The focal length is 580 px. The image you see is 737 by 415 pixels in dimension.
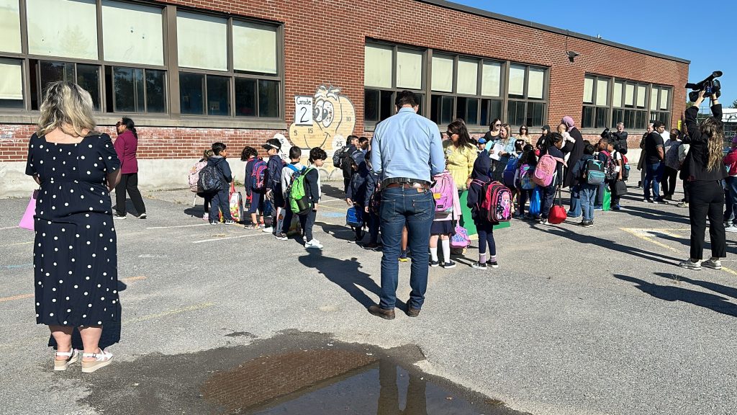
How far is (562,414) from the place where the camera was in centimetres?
343

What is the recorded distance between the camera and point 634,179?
19.7 metres

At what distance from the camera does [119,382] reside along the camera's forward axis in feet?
12.3

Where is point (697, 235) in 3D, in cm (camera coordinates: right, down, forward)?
(394, 33, 693)

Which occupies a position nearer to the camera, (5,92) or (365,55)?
(5,92)

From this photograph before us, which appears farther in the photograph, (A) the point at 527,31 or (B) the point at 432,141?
(A) the point at 527,31

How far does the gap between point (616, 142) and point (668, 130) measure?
58.6ft

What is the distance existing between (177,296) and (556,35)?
20.9 metres

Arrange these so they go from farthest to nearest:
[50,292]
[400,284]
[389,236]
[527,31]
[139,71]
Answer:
1. [527,31]
2. [139,71]
3. [400,284]
4. [389,236]
5. [50,292]

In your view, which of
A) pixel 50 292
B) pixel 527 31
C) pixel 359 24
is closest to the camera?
pixel 50 292

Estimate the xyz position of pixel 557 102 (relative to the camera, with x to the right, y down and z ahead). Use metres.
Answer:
(7.57, -4.20, 23.20)

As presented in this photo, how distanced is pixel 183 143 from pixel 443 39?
9.35 meters

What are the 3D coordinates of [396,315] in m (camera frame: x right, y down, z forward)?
(0.26, 0.97, 5.22)

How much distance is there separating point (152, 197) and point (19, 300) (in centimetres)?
723

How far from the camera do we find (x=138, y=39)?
515 inches

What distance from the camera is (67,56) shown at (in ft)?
40.2

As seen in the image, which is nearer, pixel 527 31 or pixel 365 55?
pixel 365 55

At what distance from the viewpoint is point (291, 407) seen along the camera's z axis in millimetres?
3461

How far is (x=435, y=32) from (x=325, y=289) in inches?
564

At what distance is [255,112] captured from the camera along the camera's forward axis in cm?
1512

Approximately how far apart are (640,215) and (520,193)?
2569 millimetres

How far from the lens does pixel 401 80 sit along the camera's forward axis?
59.3 feet

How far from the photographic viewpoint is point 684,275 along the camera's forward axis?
682cm
